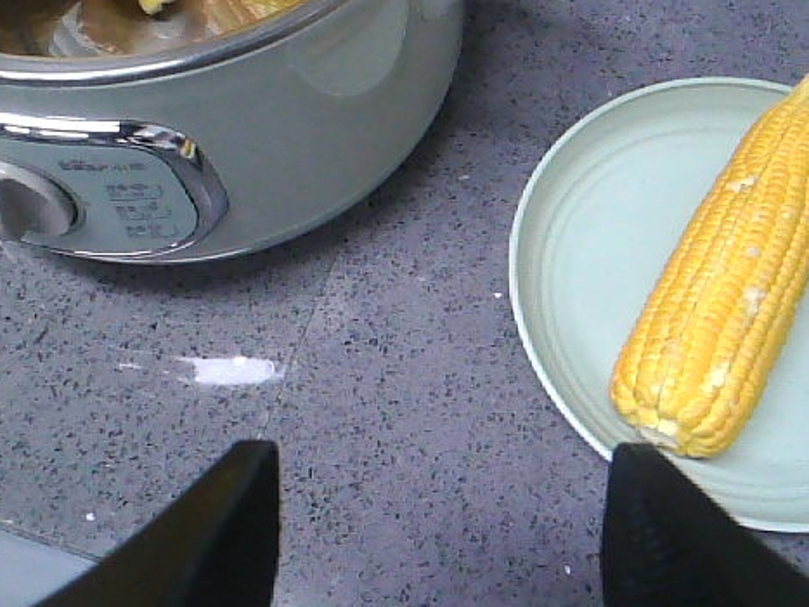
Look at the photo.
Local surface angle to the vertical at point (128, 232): 4 deg
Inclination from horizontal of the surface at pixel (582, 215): 18 deg
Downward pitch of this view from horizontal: 66 deg
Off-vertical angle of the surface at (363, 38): 3 deg
